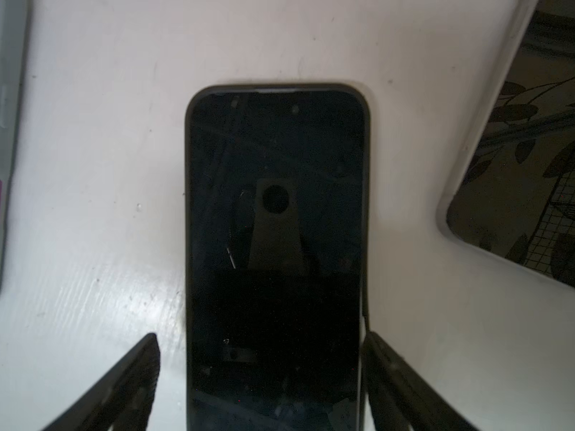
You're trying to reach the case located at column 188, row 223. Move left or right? I'd say left.
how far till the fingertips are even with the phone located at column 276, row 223 2.5 centimeters from the fingertips.
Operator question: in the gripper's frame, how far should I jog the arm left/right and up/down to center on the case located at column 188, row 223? The in-plane displacement from the gripper axis to the case located at column 188, row 223 amounts to 2.9 centimeters to the left and 3.7 centimeters up.
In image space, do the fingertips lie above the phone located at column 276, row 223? No.
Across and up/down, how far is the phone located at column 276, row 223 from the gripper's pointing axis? Move the gripper 0.8 centimeters to the right and 3.8 centimeters up.
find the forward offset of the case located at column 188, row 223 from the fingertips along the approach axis Around 2.7 centimeters to go.
